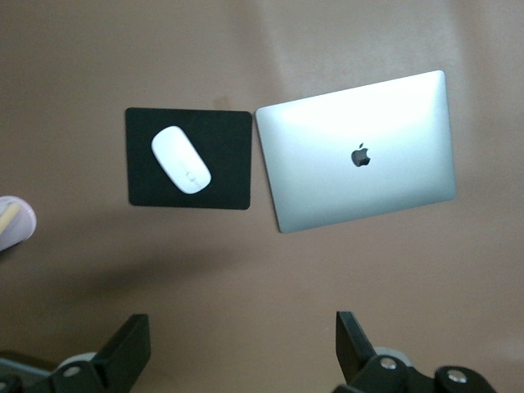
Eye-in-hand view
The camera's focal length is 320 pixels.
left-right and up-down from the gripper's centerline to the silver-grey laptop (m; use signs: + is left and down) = (-0.170, -0.109)
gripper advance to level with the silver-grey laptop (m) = 0.364
